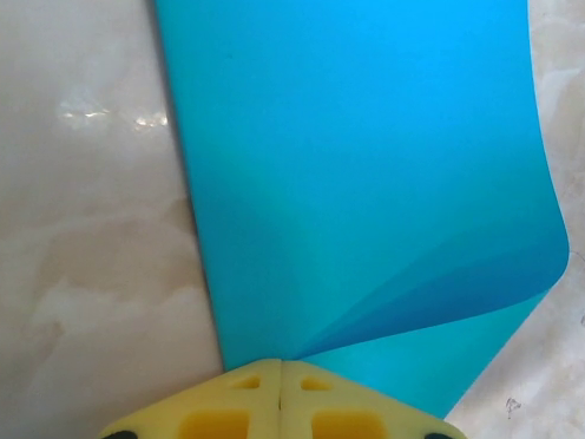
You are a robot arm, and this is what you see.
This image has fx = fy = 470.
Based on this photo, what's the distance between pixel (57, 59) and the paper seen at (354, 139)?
5 cm.
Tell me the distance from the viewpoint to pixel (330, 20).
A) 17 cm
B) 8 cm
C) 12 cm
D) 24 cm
B) 8 cm
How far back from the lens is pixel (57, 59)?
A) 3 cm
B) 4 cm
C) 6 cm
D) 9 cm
C) 6 cm
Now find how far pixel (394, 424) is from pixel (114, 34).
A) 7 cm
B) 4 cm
A) 7 cm
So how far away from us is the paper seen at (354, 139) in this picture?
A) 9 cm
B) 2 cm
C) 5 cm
A) 9 cm
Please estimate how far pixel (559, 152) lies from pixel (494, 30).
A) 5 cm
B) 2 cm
A) 5 cm
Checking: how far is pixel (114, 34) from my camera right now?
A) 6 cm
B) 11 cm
A) 6 cm
